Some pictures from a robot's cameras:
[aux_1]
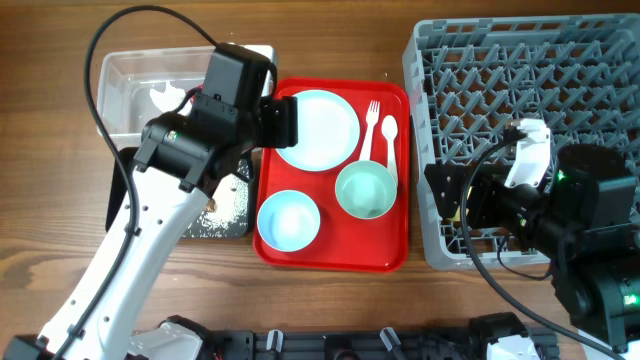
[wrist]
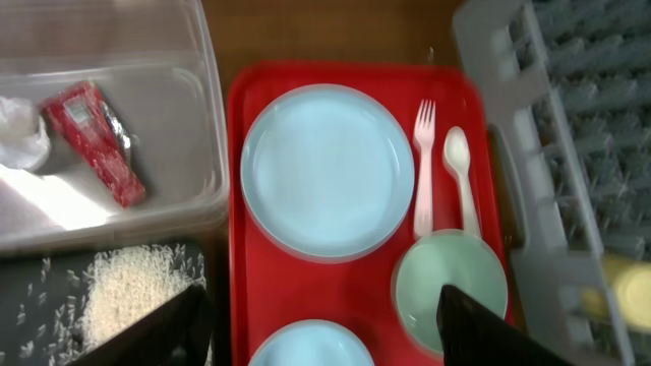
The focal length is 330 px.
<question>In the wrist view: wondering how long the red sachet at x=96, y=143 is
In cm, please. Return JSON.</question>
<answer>{"result_cm": 13.9}</answer>
